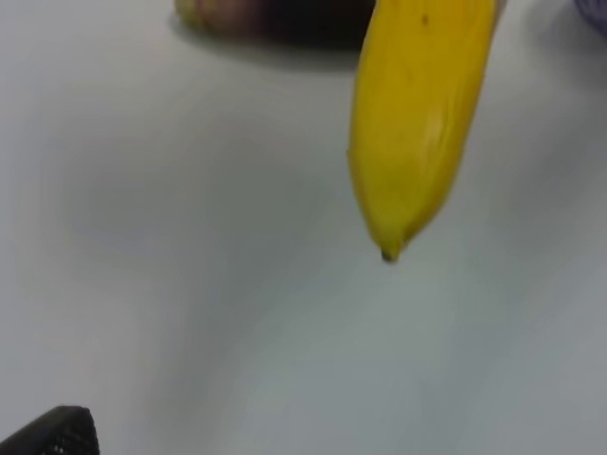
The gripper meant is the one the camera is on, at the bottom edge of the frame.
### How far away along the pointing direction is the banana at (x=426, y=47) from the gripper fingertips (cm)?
~6.8 cm.

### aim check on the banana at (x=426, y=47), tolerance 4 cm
No.

